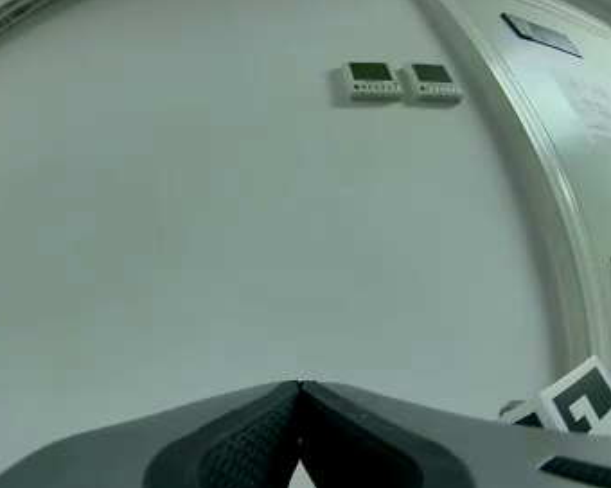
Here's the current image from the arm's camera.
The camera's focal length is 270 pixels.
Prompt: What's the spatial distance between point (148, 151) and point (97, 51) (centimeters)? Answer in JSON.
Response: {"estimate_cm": 42.9}

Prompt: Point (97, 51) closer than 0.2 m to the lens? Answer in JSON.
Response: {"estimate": false}

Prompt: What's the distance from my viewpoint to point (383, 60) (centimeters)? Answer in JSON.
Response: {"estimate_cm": 43.9}

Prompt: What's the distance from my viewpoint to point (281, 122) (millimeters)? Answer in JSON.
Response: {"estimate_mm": 383}

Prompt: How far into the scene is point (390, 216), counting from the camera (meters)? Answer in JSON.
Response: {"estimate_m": 0.337}

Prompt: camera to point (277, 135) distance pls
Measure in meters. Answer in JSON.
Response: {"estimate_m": 0.375}

